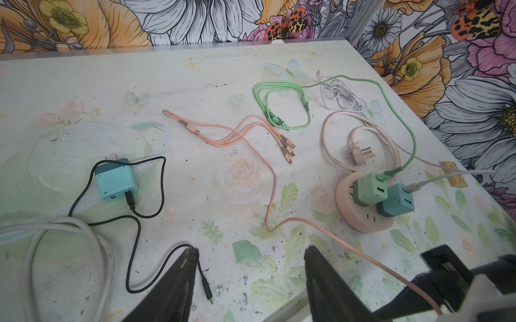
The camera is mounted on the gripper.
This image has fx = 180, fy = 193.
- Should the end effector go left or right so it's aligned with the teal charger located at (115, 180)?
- Left.
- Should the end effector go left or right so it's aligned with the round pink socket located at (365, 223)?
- Right.
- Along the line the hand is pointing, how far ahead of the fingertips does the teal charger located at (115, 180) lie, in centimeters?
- 14.7 cm.
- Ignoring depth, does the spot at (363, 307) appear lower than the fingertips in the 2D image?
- Yes.
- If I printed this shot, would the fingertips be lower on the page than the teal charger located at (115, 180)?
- Yes.
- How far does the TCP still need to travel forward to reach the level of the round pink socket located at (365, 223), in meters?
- 0.157 m.
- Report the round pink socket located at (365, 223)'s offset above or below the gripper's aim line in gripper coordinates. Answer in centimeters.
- 14.2 cm down.
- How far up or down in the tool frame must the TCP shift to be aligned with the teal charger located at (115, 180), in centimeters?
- 5.1 cm down.
